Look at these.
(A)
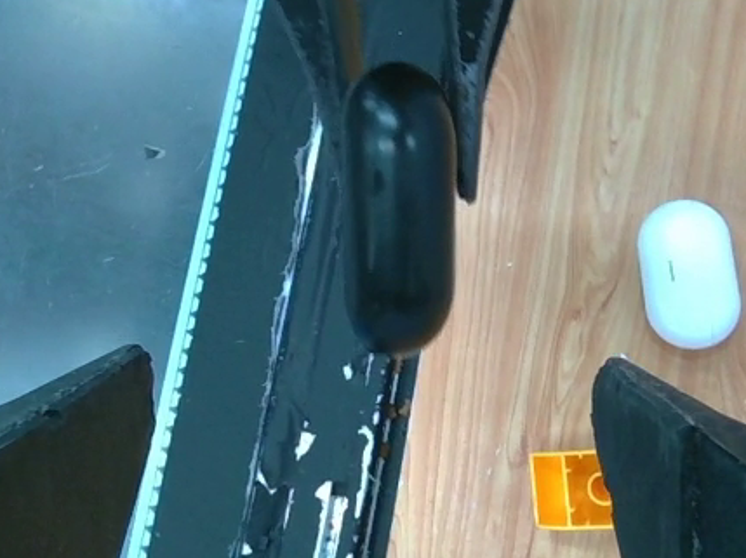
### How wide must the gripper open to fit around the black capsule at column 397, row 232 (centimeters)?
2.4

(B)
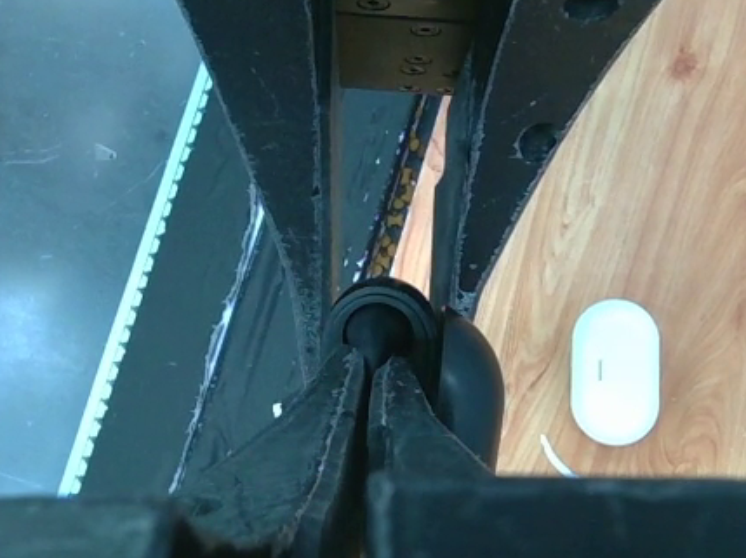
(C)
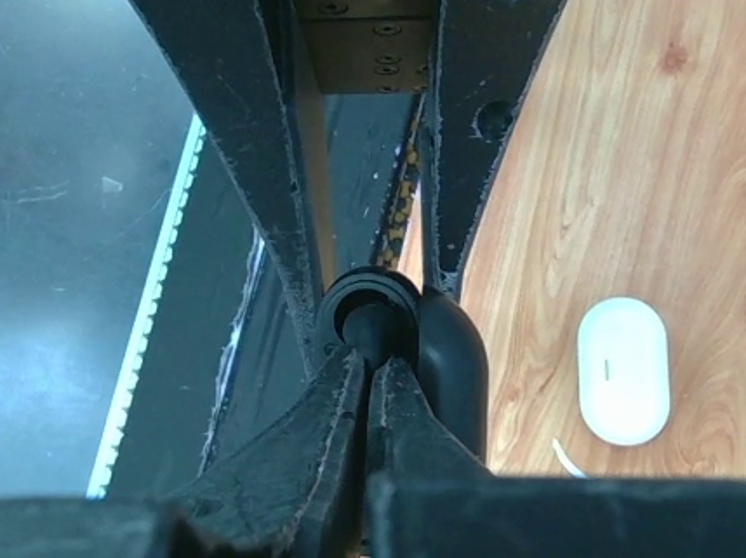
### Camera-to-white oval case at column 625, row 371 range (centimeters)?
33.3

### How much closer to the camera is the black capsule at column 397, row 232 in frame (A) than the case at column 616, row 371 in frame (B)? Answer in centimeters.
18.2

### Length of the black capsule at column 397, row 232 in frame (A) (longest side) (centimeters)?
6.4

